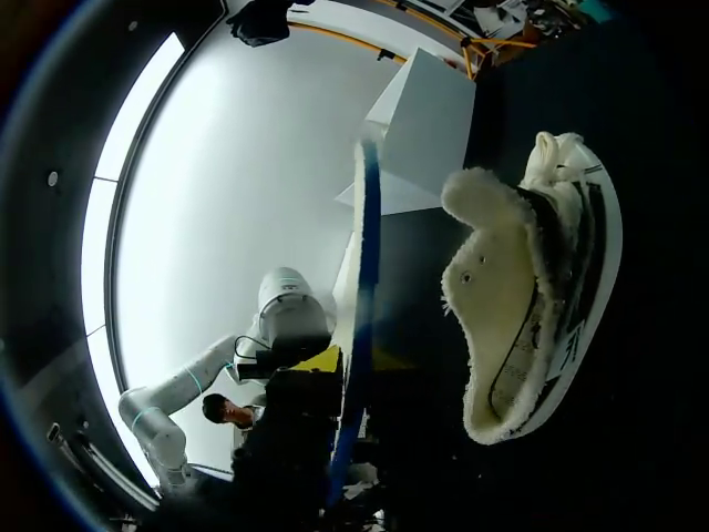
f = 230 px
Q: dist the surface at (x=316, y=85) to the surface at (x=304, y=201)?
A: about 0.884 metres
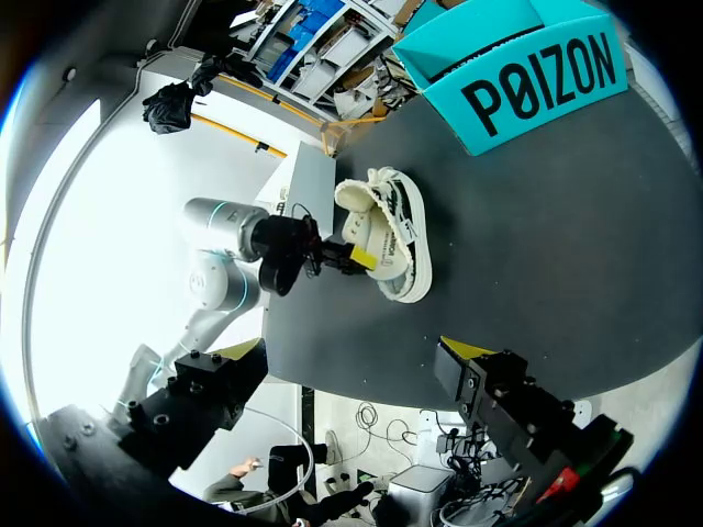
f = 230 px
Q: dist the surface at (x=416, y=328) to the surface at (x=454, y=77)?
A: about 0.359 metres
